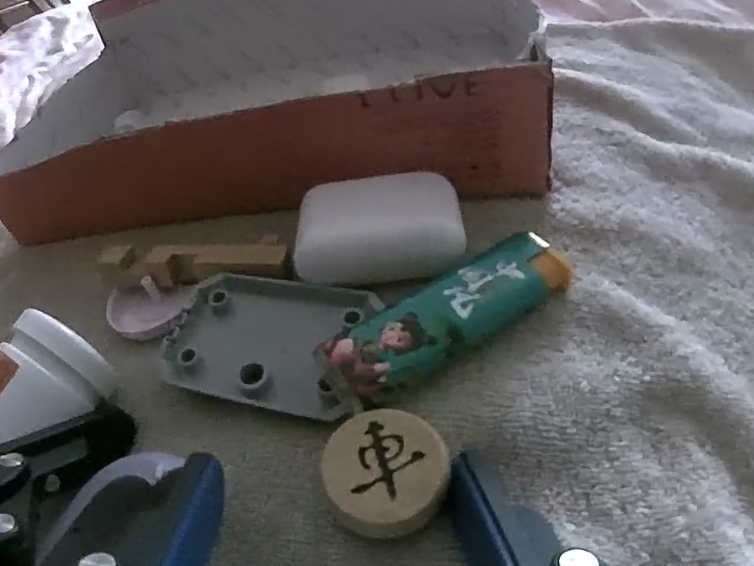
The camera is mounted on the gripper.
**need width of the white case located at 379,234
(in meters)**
Just about 0.054 m.

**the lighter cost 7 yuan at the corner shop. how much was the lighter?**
7 yuan

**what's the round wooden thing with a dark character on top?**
a chinese chess piece

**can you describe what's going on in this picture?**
a bunch of small things are lying on a light towel-like cloth, including a green lighter with a cartoon figure, a grey plastic part, a smooth white rounded object and a round wooden piece. an open reddish cardboard box sits behind them, and the gripper's fingers reach in from the bottom.

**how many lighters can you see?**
there's one lighter.

